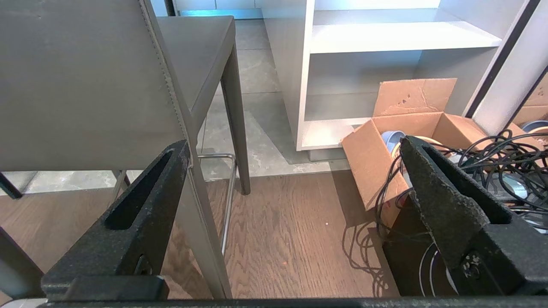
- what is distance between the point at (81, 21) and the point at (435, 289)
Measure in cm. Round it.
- They're about 65 centimetres apart.
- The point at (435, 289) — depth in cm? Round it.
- 52 centimetres.
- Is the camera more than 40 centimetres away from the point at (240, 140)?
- Yep
